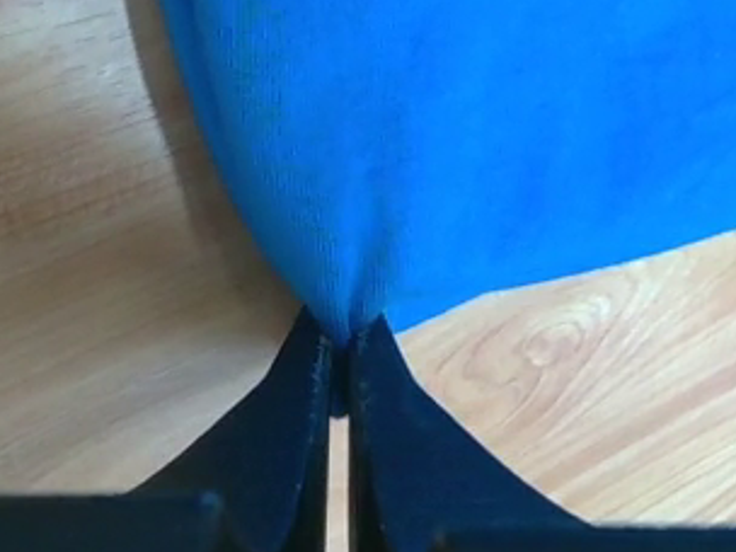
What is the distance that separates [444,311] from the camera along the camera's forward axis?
0.162m

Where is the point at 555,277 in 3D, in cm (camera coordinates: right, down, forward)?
(3.4, 0.0, 17.5)

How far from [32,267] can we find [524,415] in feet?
0.357

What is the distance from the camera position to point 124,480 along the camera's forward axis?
0.146 m

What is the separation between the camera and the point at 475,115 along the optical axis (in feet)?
0.476

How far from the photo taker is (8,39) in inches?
4.23

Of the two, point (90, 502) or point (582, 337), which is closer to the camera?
point (90, 502)

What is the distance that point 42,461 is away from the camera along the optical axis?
137mm

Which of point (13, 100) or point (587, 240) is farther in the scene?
point (587, 240)

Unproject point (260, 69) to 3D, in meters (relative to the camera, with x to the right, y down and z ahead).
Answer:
(-0.014, -0.027, 0.123)

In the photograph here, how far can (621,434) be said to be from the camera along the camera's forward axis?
0.218 m

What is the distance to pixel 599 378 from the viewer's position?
0.204m

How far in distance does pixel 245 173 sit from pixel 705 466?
16.9cm

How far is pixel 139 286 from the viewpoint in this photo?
132mm

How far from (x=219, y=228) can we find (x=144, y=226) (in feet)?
0.038

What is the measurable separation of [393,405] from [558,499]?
12.4cm

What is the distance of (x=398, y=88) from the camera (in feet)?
0.444

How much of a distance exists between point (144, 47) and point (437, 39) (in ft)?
0.141

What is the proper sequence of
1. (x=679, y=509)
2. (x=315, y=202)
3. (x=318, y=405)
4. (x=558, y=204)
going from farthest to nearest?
(x=679, y=509) → (x=558, y=204) → (x=315, y=202) → (x=318, y=405)

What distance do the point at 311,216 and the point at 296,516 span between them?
66 mm

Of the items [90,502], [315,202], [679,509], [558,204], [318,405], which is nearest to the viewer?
[90,502]

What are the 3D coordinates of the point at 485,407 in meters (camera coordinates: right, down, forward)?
(0.023, 0.025, 0.187)

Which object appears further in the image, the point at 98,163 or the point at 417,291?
the point at 417,291
